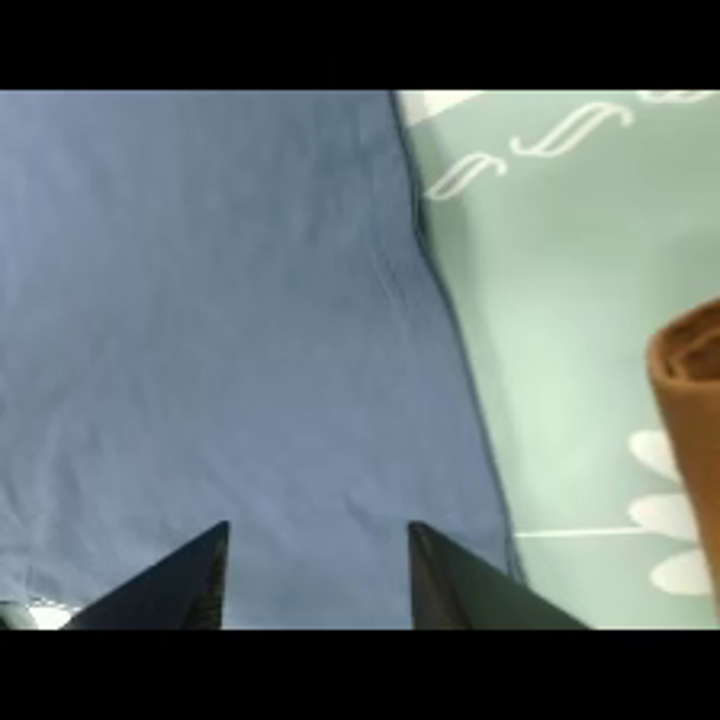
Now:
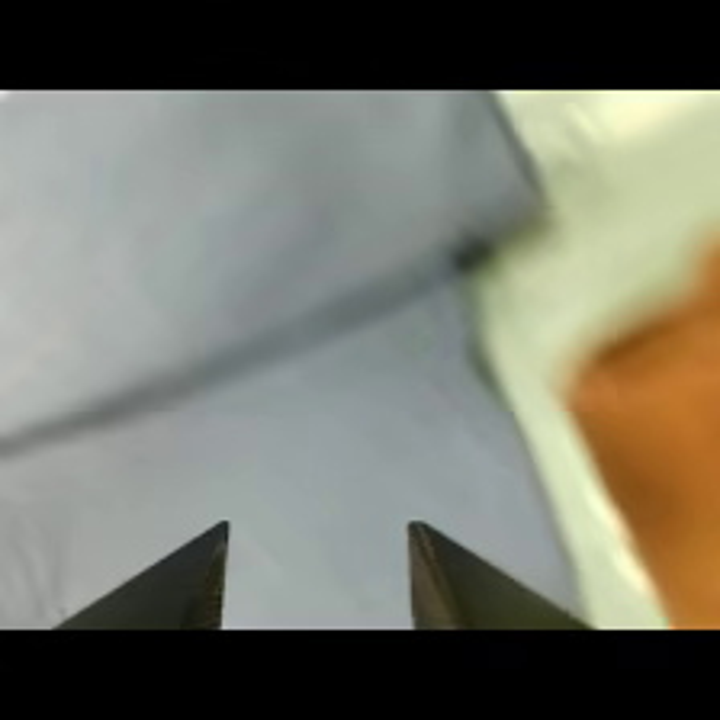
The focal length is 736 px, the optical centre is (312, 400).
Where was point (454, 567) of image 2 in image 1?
on the gripper
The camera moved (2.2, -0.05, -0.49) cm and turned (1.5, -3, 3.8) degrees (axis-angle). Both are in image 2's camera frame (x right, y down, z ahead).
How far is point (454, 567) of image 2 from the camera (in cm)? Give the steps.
Same point in image 1: it moves with the camera, so can't triangulate
Estimated depth ≈ 16.1 cm
